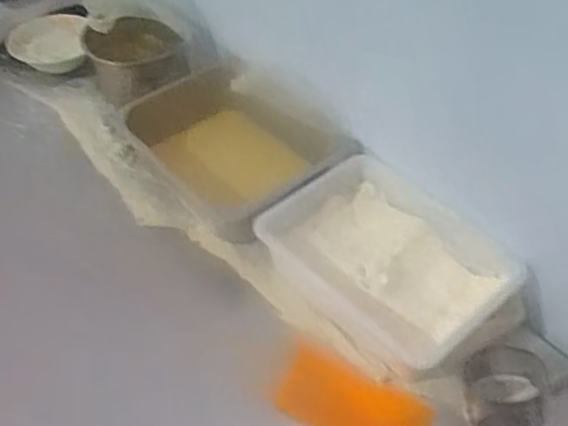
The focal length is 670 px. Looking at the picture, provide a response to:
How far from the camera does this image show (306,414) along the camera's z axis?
0.89 metres

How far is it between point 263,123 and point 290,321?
0.35 m

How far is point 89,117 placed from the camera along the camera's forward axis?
1.24m

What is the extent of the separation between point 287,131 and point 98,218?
1.121 ft

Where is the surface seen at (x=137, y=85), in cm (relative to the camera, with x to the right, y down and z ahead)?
(-26.1, -22.7, 120.3)

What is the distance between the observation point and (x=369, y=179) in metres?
1.01

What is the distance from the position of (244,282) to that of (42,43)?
66.5 cm

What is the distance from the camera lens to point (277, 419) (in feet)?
2.94

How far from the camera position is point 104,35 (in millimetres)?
1255

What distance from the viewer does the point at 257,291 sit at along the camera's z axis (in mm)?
980

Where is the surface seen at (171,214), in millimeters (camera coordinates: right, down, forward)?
(-176, 2, 1061)

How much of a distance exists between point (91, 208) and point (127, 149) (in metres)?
0.12

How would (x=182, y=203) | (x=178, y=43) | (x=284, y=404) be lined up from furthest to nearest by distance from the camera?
(x=178, y=43)
(x=182, y=203)
(x=284, y=404)

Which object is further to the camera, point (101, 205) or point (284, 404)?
point (101, 205)

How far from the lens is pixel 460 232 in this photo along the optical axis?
958mm

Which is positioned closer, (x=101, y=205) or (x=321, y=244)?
(x=321, y=244)

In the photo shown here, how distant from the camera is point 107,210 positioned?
1.11 m

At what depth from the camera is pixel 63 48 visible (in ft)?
4.13

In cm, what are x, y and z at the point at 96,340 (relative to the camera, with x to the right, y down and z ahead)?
(-28.4, 19.3, 102.5)

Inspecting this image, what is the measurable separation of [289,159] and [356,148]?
16.1cm

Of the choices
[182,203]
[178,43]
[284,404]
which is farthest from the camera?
[178,43]

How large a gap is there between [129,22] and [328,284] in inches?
24.39
